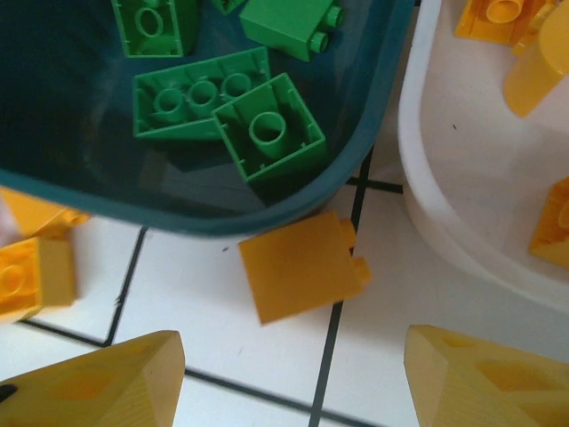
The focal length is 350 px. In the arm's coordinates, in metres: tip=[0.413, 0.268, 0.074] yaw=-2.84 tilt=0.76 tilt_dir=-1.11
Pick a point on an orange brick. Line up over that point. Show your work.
Orange brick: pixel (301, 265)
Going straight down, the gripper lands at: (312, 336)
Error right in the picture ≈ 0.001 m
Error up in the picture ≈ 0.026 m
Picture right, in the arm's axes = (cos(yaw), sin(yaw)) = (cos(-2.84), sin(-2.84)) = (-0.955, -0.297)
Picture up, in the arm's axes = (-sin(yaw), cos(yaw)) = (0.297, -0.955)
Move = error right × picture right + error up × picture up = 0.001 × (-0.955, -0.297) + 0.026 × (0.297, -0.955) = (0.007, -0.025) m
Target = tip + move = (0.413, 0.268) + (0.007, -0.025) = (0.420, 0.243) m
Distance to move = √(0.007² + (-0.025)²) = 0.026 m
Lined up to begin with (within 0.02 m)? 0.026 ≥ 0.02, so no
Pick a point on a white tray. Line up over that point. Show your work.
White tray: pixel (427, 187)
Going straight down, the gripper lands at: (312, 336)
Error right in the picture ≈ 0.037 m
Error up in the picture ≈ 0.039 m
Picture right, in the arm's axes = (cos(yaw), sin(yaw)) = (cos(-2.84), sin(-2.84)) = (-0.955, -0.297)
Picture up, in the arm's axes = (-sin(yaw), cos(yaw)) = (0.297, -0.955)
Move = error right × picture right + error up × picture up = 0.037 × (-0.955, -0.297) + 0.039 × (0.297, -0.955) = (-0.024, -0.048) m
Target = tip + move = (0.413, 0.268) + (-0.024, -0.048) = (0.389, 0.220) m
Distance to move = √((-0.024)² + (-0.048)²) = 0.054 m
Lined up to begin with (within 0.02 m)? 0.054 ≥ 0.02, so no
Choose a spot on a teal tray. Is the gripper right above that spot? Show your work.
Teal tray: pixel (223, 223)
Going straight down, the gripper lands at: (312, 336)
Error right in the picture ≈ -0.017 m
Error up in the picture ≈ 0.033 m
Picture right, in the arm's axes = (cos(yaw), sin(yaw)) = (cos(-2.84), sin(-2.84)) = (-0.955, -0.297)
Picture up, in the arm's axes = (-sin(yaw), cos(yaw)) = (0.297, -0.955)
Move = error right × picture right + error up × picture up = -0.017 × (-0.955, -0.297) + 0.033 × (0.297, -0.955) = (0.026, -0.026) m
Target = tip + move = (0.413, 0.268) + (0.026, -0.026) = (0.439, 0.242) m
Distance to move = √(0.026² + (-0.026)²) = 0.037 m
Lined up (within 0.02 m)? 0.037 ≥ 0.02, so no
